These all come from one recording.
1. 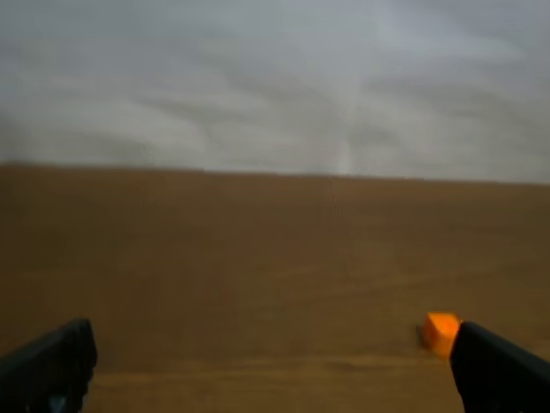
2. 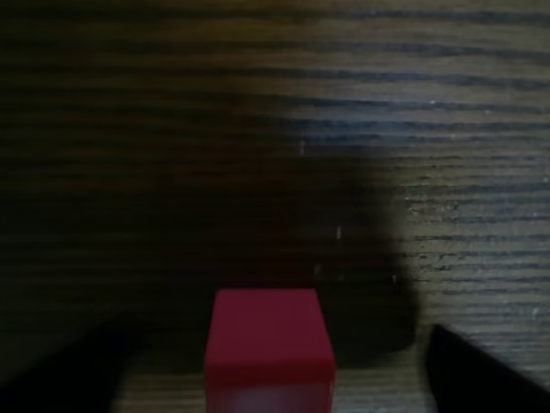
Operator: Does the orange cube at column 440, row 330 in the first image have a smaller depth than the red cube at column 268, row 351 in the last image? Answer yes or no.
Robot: no
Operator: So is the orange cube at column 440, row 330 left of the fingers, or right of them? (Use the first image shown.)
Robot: right
